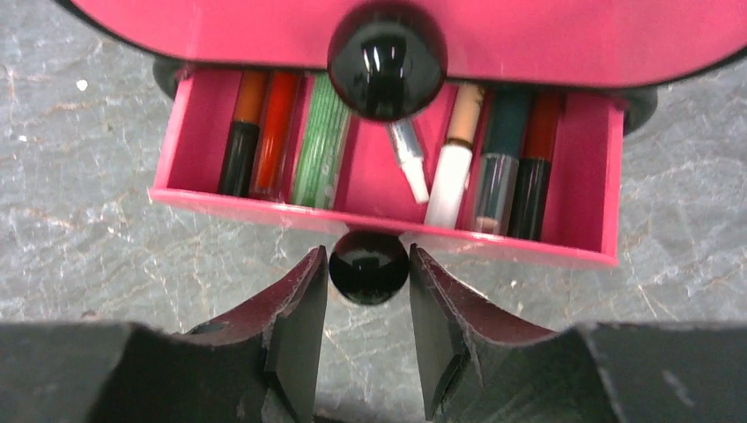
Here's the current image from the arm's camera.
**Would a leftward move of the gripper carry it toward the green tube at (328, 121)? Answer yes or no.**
Yes.

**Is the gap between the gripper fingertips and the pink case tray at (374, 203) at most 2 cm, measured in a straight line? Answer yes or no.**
No.

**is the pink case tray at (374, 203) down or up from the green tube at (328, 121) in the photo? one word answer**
Down.

